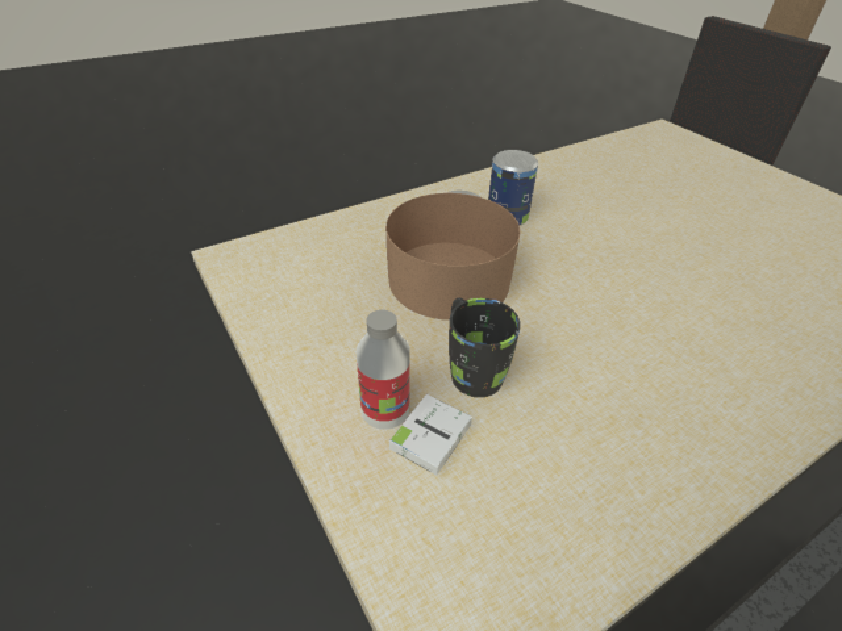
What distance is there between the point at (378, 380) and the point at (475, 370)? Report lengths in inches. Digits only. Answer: 4.6
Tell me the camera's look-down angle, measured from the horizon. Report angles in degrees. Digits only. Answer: 42
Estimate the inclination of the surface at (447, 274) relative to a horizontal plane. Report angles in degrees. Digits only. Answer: 90
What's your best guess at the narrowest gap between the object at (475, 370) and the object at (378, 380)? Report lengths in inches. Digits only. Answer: 2.1
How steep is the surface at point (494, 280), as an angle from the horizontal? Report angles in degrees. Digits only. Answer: 89
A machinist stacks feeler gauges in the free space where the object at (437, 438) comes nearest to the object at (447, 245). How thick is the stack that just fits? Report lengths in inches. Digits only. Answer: 5.7
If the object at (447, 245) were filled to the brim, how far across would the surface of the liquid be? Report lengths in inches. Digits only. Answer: 7.2
